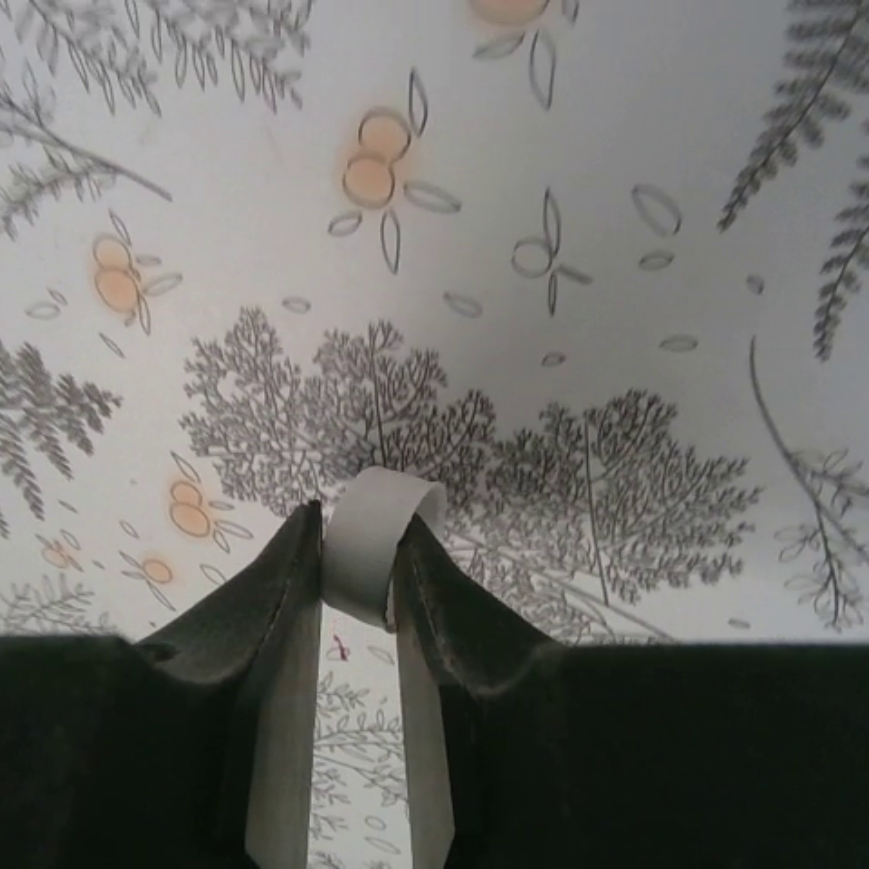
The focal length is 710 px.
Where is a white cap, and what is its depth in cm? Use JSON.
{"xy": [381, 513], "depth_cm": 13.8}
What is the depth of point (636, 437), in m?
0.134
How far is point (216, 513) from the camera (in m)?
0.175
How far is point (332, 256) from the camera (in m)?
0.134
